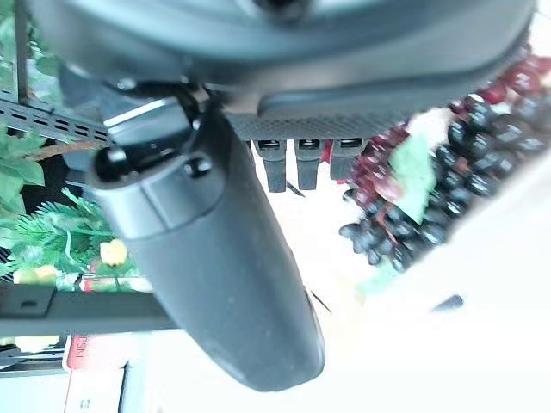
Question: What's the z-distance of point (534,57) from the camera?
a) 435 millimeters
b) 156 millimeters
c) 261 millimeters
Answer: b) 156 millimeters

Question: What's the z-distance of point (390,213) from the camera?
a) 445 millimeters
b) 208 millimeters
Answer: b) 208 millimeters

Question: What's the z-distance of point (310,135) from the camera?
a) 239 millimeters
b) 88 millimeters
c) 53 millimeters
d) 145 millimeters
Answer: b) 88 millimeters

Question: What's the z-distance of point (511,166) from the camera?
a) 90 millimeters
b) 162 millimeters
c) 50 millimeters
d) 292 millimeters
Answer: b) 162 millimeters

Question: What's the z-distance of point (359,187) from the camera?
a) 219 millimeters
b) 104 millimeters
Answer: a) 219 millimeters

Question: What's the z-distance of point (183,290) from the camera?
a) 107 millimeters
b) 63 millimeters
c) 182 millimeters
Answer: b) 63 millimeters

